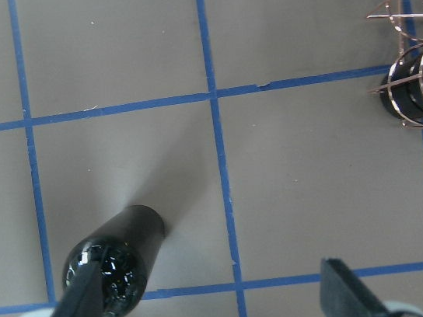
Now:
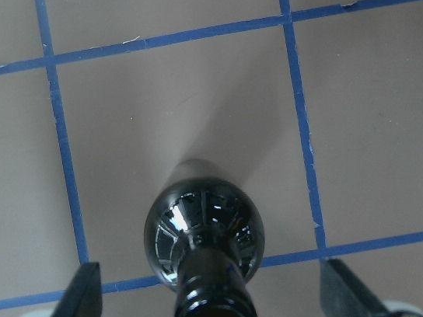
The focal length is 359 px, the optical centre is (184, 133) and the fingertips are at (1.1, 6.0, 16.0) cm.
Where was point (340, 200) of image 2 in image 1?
[254, 243]
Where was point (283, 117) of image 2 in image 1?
[208, 174]
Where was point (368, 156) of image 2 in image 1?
[278, 208]
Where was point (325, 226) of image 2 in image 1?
[241, 264]
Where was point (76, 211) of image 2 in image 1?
[44, 242]
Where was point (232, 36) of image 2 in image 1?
[169, 107]
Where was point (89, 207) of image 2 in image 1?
[54, 238]
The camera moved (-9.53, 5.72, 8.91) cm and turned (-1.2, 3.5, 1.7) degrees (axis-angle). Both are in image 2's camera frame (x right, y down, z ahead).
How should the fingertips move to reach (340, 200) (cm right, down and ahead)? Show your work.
In image 1: (254, 243)
Lens distortion: small
With the camera's turn undone = (254, 243) rotated by (1.2, -3.5, -1.7) degrees = (234, 232)
Parallax in x = 234 - 340 = -106 px
Pixels from centre = 234 - 184 = 50 px
Depth = (focal length · move right - pixels from centre · move ahead) / parallax = (359 · (-9.53) - 50 · 8.91) / (-106) = (-3421.27 - 445.5) / (-106) = -3866.77 / (-106) = 36.5 cm
Right of the camera = (x - centre x) · depth / focal length = (340 - 184) · 36.5 / 359 = 15.9 cm
Down from the camera = (y - centre y) · depth / focal length = (200 - 133) · 36.5 / 359 = 6.8 cm
From the fingertips = (right, down, depth) - fingertips = (15.9, 6.8, 36.5) - (1.1, 6.0, 16.0) = (14.8, 0.8, 20.5) cm
If I closed now, would that point be between the fingertips? no
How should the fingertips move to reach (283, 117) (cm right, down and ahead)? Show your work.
In image 1: (208, 174)
Lens distortion: small
With the camera's turn undone = (208, 174) rotated by (1.2, -3.5, -1.7) degrees = (187, 166)
Parallax in x = 187 - 283 = -96 px
Pixels from centre = 187 - 184 = 3 px
Depth = (focal length · move right - pixels from centre · move ahead) / parallax = (359 · (-9.53) - 3 · 8.91) / (-96) = (-3421.27 - 26.73) / (-96) = -3448 / (-96) = 35.9 cm
Right of the camera = (x - centre x) · depth / focal length = (283 - 184) · 35.9 / 359 = 9.9 cm
Down from the camera = (y - centre y) · depth / focal length = (117 - 133) · 35.9 / 359 = -1.6 cm
From the fingertips = (right, down, depth) - fingertips = (9.9, -1.6, 35.9) - (1.1, 6.0, 16.0) = (8.8, -7.6, 19.9) cm
If I closed now, would that point be between the fingertips? no
